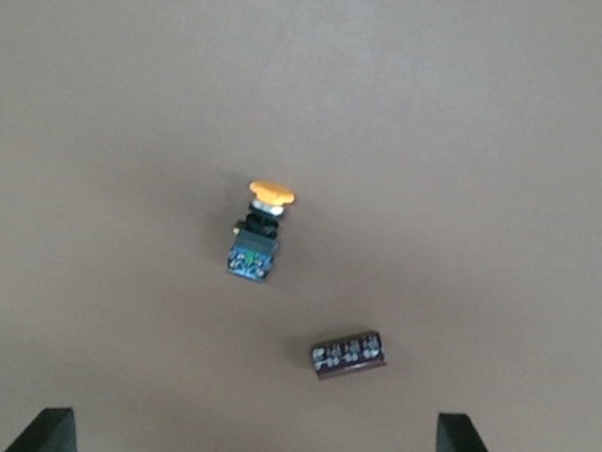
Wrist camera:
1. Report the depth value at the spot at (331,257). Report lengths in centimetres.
That's 54.6 cm.
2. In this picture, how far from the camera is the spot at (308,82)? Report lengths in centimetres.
Estimated at 51.9 cm.
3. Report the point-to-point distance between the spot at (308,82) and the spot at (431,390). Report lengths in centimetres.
roughly 29.6 cm
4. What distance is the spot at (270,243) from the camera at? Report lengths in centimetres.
51.8 cm from the camera.
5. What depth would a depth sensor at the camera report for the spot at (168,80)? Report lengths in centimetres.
The spot at (168,80) sits about 52.3 cm away.
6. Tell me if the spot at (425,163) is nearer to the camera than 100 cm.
yes
